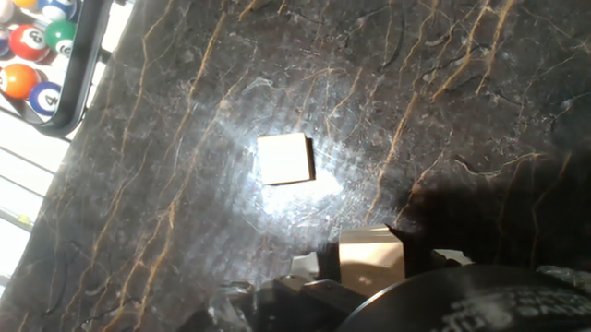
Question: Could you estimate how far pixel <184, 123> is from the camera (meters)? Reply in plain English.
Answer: I'd estimate 0.301 m.

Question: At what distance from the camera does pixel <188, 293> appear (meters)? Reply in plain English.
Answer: Estimated at 0.295 m.

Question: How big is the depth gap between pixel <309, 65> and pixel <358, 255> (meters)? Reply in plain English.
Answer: Pixel <309, 65> is farther by 0.094 m.

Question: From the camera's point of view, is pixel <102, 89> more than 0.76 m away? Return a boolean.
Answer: false

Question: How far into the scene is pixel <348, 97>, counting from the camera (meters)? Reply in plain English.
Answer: Pixel <348, 97> sits about 0.290 m away.

